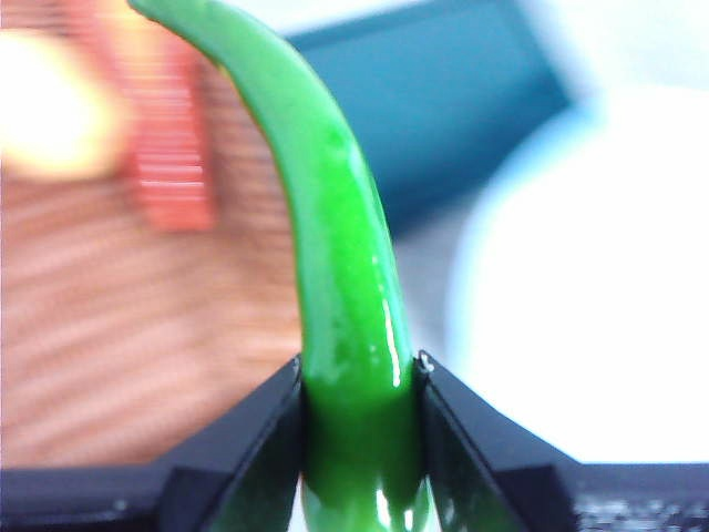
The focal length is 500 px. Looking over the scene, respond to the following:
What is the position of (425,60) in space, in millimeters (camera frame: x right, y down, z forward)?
(47, -154, 377)

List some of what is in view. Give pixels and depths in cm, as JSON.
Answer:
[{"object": "pepper", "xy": [338, 278], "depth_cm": 11.0}]

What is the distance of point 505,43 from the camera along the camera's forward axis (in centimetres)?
40.0

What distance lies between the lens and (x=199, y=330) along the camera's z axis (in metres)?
0.27

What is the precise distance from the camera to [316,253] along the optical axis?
0.11m

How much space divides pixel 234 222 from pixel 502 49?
10.25 inches

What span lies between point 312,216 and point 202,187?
17.9 cm

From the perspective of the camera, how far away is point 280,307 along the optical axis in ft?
0.90

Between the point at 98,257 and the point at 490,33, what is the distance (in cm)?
32.7

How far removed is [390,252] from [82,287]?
214 mm

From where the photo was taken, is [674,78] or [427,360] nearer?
[427,360]

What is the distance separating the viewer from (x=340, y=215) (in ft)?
0.37

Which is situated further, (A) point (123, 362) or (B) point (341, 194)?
(A) point (123, 362)

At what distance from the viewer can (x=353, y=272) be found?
4.36 inches

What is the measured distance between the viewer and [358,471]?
0.343ft

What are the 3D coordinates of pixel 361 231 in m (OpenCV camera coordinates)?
(0.000, -0.008, 0.114)

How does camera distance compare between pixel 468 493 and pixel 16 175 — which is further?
pixel 16 175

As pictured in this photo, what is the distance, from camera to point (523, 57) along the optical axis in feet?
1.32
